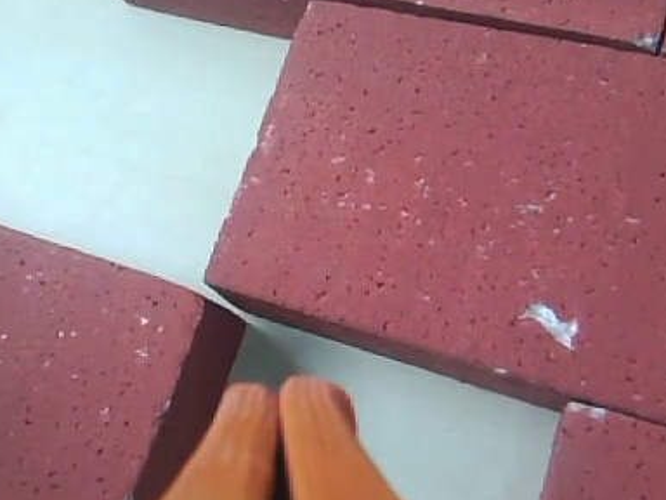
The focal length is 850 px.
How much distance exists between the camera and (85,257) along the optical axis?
30.9cm

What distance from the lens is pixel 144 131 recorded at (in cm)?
37.7

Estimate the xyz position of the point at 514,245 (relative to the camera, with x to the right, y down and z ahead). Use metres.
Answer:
(0.059, -0.002, 0.283)

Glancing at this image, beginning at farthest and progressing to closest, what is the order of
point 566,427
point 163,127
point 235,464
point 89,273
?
point 163,127, point 89,273, point 566,427, point 235,464

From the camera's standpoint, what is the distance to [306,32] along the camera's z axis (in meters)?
0.321

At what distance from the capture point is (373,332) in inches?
11.15

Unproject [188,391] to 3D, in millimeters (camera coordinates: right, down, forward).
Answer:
(-50, 49, 293)

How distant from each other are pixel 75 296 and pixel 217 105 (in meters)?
0.114

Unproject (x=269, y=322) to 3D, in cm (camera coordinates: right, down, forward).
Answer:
(-2.5, 2.9, 33.9)

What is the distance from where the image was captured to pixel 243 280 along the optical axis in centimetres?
29.7

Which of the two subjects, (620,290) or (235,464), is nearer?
(235,464)

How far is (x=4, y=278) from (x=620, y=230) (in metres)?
0.216

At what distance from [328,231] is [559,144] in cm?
8.2

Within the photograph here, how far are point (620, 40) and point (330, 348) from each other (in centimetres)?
15.1

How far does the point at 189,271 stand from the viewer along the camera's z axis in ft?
1.157

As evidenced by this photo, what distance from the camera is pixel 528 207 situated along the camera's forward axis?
286mm

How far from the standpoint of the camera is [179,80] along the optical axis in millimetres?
380

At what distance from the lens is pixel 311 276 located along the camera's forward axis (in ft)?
0.959

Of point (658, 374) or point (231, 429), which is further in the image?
point (658, 374)

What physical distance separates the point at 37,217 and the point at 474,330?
0.204 m

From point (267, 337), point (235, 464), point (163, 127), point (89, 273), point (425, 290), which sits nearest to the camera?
point (235, 464)

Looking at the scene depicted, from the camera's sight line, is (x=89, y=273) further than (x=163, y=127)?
No

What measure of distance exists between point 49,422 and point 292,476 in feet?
0.733
